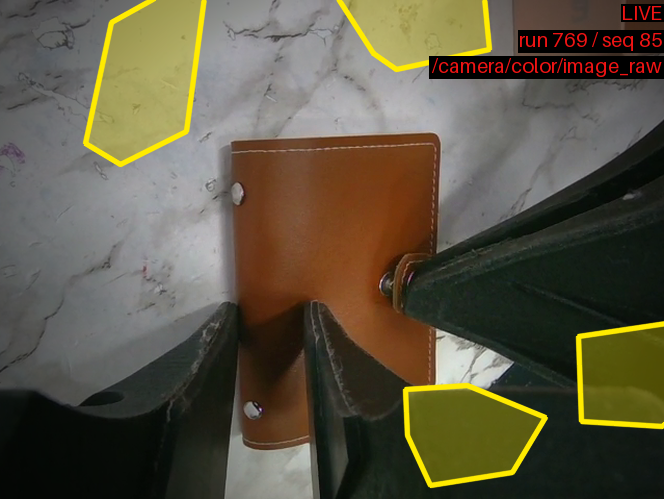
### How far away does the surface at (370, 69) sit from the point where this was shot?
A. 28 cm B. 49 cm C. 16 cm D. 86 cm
C

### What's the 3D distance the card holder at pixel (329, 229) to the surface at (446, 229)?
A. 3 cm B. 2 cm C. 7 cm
C

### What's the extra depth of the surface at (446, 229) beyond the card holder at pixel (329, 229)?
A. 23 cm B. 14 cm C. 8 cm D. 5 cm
D

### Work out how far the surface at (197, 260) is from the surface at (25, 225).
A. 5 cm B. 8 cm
A

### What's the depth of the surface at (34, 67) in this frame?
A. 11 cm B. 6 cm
A

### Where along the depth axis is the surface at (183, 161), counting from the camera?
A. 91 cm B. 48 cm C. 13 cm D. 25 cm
C

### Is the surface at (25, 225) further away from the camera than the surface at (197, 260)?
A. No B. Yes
A

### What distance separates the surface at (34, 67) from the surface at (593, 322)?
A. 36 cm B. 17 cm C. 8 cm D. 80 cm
B

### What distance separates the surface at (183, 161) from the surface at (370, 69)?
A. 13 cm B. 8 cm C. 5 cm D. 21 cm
B

